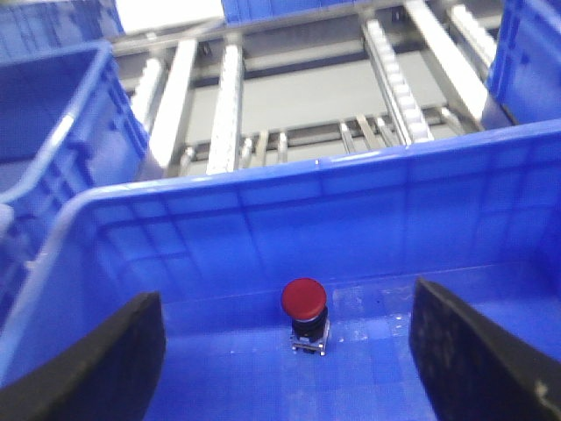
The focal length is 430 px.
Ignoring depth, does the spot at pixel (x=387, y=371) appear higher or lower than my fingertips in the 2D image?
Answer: lower
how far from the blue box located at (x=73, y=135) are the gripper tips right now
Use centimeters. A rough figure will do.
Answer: 43 cm
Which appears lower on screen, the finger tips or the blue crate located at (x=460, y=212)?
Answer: the finger tips
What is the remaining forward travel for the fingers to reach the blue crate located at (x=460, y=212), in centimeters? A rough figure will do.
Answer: 26 cm
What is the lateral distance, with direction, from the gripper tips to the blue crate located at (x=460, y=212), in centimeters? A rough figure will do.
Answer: 16 cm to the right
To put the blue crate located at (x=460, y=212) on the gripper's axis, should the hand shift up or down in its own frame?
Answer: down
